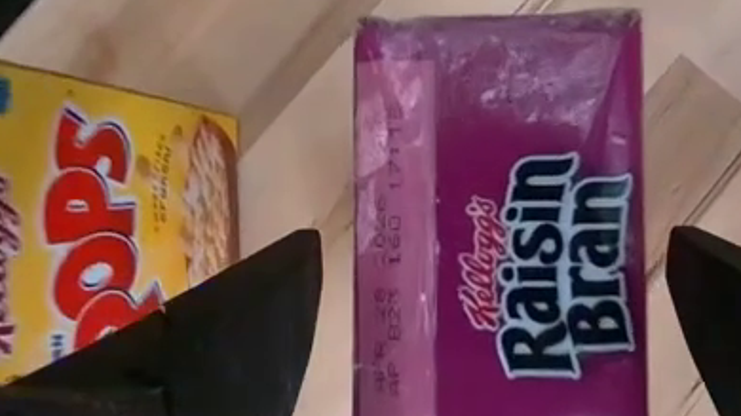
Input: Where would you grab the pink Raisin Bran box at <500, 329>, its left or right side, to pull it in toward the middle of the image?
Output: left
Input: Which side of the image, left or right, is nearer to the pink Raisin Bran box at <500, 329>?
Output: right
